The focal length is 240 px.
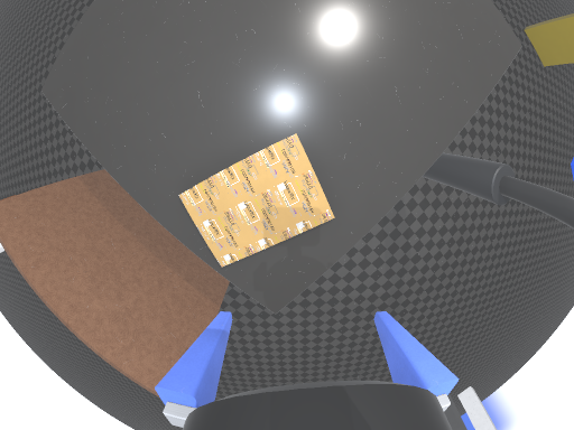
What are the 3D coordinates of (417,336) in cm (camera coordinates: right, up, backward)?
(92.2, -85.9, -137.5)

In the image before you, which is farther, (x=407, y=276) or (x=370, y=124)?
(x=407, y=276)

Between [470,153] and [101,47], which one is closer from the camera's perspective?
[101,47]

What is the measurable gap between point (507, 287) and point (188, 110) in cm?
226.6

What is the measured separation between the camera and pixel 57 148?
0.97 meters

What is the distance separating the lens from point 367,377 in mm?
1505

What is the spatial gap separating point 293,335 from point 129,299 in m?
1.03

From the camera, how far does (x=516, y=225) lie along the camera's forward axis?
3.700 feet

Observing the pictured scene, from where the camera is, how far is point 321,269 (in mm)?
426

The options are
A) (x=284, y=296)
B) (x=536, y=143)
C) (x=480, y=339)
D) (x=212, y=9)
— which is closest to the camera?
(x=212, y=9)

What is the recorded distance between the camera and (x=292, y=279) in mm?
433

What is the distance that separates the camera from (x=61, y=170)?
1013mm

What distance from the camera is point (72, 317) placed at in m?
0.38

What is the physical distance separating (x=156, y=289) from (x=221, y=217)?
0.51 metres

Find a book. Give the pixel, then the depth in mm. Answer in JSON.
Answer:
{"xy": [258, 202], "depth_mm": 374}

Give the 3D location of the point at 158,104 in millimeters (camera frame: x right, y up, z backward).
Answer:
(-216, 186, -336)

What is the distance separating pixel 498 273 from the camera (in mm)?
1240

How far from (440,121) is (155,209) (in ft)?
1.76
